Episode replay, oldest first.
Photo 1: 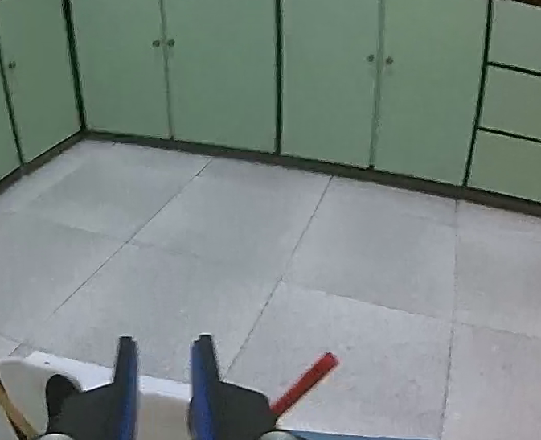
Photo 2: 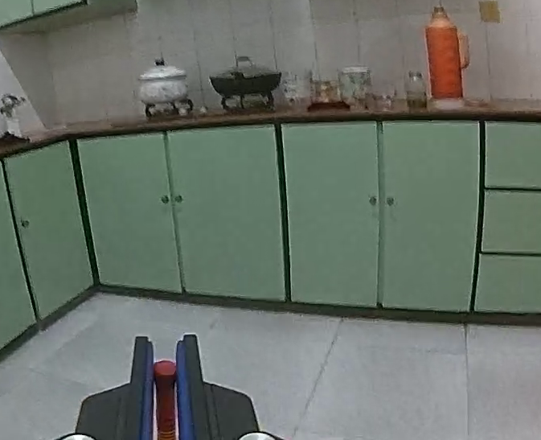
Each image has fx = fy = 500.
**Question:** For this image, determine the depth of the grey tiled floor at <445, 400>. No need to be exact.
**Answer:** Close to 1.4 m.

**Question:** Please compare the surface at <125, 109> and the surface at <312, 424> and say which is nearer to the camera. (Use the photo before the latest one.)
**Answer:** The surface at <312, 424>.

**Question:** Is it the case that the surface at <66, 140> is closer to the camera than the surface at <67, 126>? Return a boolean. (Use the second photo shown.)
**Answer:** true

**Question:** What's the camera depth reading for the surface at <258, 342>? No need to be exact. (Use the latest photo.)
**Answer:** 1.8 m.

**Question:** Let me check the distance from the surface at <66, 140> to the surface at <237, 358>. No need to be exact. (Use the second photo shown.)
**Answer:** It comes to 1.2 m.

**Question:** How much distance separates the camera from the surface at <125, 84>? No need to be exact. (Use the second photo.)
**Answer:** Around 2.5 m.

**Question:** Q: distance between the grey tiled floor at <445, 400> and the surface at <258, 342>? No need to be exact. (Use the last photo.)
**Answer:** Just about 0.7 m.

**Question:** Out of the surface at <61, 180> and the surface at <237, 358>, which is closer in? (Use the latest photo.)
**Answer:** I'd say the surface at <237, 358>.

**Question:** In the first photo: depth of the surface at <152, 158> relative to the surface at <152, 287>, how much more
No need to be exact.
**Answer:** About 0.7 m further away.

